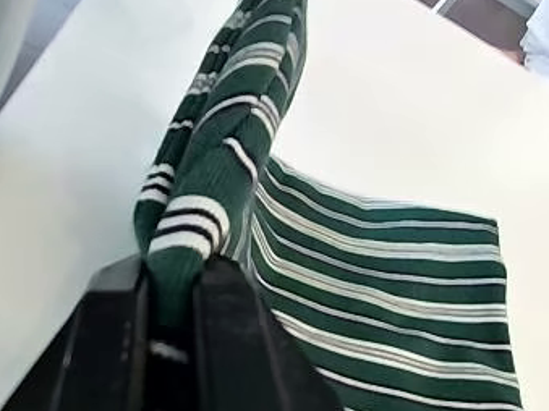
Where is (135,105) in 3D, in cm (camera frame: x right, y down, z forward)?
(-8.5, -6.1, 29.3)

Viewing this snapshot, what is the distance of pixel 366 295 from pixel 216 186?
0.717 ft

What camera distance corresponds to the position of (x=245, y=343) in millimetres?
68

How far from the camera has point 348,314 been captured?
0.277 meters

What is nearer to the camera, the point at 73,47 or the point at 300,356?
the point at 300,356

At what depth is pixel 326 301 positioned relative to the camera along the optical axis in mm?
275

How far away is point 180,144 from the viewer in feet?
0.352

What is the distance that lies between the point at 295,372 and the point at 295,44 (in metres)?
0.089

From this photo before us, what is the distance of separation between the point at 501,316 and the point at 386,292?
0.260 feet

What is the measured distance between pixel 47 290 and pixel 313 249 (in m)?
0.157

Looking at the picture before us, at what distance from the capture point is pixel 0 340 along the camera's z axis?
0.556 ft

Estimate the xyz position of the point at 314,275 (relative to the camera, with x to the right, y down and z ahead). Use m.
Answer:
(0.022, 0.040, 0.285)

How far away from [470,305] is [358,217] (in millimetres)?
83

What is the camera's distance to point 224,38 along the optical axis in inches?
5.18

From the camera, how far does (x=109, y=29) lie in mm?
333

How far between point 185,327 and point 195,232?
0.64 inches

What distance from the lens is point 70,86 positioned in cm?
27.3

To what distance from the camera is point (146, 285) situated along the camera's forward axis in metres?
0.077

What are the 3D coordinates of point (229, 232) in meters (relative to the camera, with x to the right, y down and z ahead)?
(-0.008, 0.005, 0.089)
